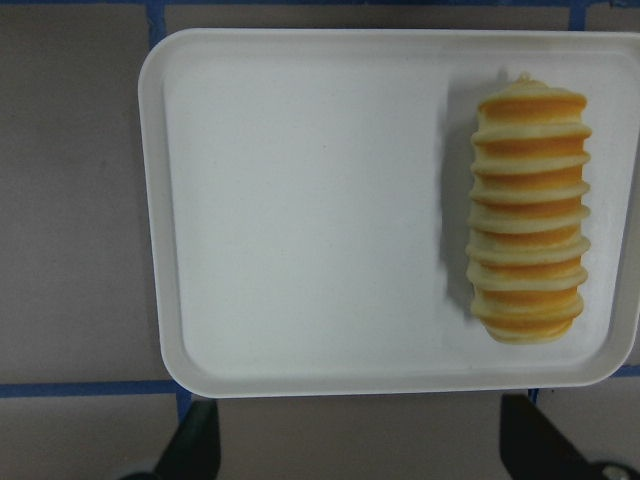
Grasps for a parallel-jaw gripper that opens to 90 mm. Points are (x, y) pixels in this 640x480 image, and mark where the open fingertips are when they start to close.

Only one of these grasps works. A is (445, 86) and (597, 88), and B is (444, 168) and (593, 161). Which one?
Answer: B

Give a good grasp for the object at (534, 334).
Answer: [[447, 216], [588, 205]]

